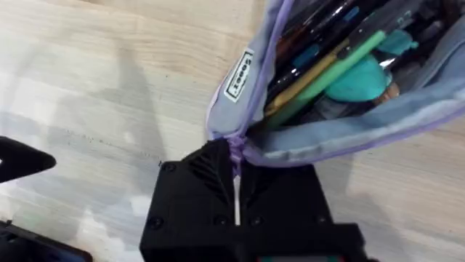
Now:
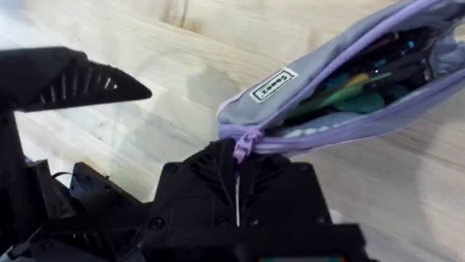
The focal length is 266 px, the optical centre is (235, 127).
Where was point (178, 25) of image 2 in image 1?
out of view
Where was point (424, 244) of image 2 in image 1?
[419, 227]
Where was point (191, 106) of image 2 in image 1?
[109, 109]
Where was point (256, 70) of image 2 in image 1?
[190, 47]
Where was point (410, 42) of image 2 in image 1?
out of view
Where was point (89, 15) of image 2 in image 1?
out of view
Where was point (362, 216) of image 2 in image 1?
[348, 210]
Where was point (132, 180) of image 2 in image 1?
[47, 220]
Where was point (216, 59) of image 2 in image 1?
[132, 38]
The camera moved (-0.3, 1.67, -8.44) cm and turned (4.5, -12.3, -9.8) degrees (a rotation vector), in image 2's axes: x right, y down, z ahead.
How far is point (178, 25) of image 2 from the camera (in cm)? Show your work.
Match in image 1: out of view, so can't triangulate
Depth ≈ 38.8 cm
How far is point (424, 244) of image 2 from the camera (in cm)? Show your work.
Match in image 1: (419, 227)
Lens distortion: small
Corrected for the turn = (419, 227) rotated by (-4.5, 12.3, 9.8) degrees = (502, 318)
Parallax in x = 502 - 424 = 78 px
Pixels from centre = 502 - 235 = 267 px
Depth = (focal length * move right - pixels from centre * move ahead) / parallax = (266 * (-0.3) - 267 * (-8.44)) / 78 = (-79.8 - (-2253.48)) / 78 = 2173.68 / 78 = 27.9 cm
